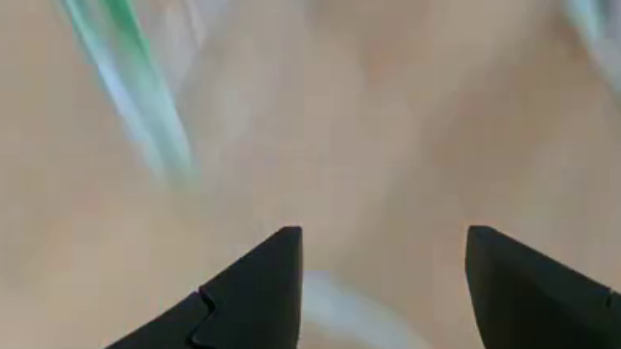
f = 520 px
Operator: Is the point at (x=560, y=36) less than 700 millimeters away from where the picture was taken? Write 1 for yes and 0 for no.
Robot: 1
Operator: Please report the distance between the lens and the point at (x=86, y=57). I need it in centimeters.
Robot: 27
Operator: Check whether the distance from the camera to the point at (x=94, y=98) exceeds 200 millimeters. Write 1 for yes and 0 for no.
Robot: 1
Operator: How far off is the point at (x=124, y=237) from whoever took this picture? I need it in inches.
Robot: 10
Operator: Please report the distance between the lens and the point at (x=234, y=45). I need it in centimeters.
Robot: 28
